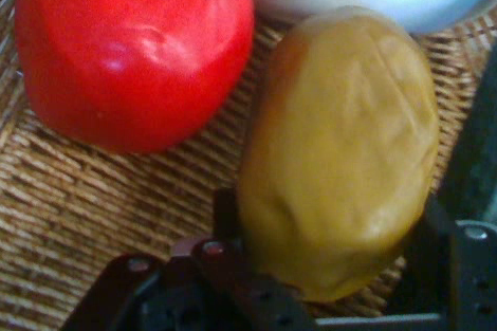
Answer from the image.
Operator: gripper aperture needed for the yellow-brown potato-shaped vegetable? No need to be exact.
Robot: About 45 millimeters.
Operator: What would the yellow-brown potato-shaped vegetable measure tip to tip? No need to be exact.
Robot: It's about 72 millimeters long.
